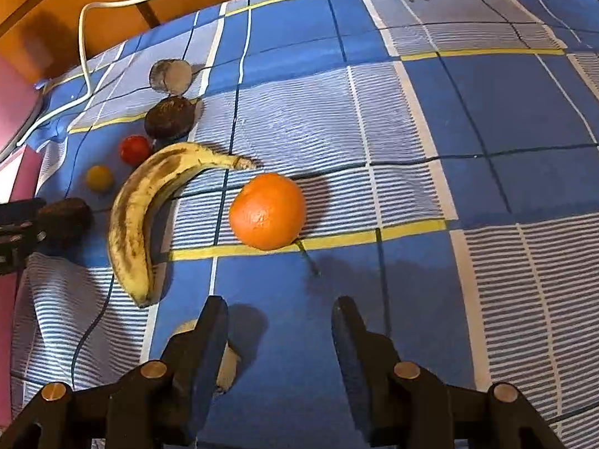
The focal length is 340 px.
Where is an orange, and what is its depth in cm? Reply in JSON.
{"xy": [267, 210], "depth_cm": 16.7}
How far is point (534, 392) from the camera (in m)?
0.105
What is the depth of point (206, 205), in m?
0.222
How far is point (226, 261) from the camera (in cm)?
19.4
